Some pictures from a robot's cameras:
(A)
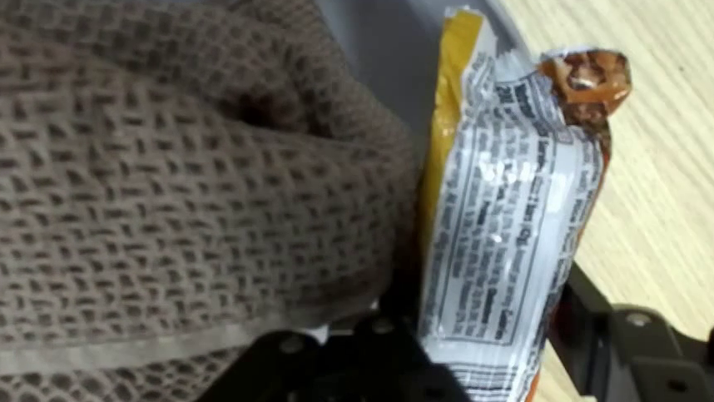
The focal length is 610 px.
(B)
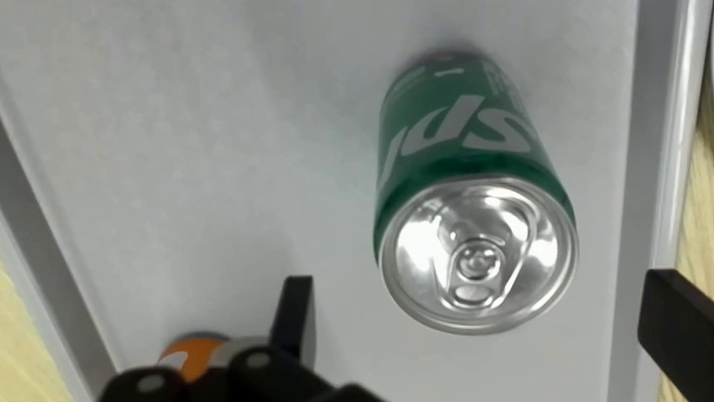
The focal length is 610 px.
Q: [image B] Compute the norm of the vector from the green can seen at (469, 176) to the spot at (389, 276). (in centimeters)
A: 3.7 cm
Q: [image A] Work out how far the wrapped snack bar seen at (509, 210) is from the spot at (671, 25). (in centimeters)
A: 11.0 cm
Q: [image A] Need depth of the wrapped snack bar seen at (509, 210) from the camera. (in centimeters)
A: 13.0 cm
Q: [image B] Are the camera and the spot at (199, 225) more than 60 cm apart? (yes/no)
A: no
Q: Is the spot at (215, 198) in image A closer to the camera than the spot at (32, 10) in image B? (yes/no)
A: yes
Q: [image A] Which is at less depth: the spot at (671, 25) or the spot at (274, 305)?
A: the spot at (274, 305)
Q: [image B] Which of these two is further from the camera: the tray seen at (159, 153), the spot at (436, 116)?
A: the tray seen at (159, 153)
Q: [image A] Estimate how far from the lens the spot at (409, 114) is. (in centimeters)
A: 19.0 cm
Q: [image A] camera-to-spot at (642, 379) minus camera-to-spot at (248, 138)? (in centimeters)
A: -2.9 cm
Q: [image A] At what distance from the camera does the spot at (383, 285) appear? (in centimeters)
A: 14.4 cm
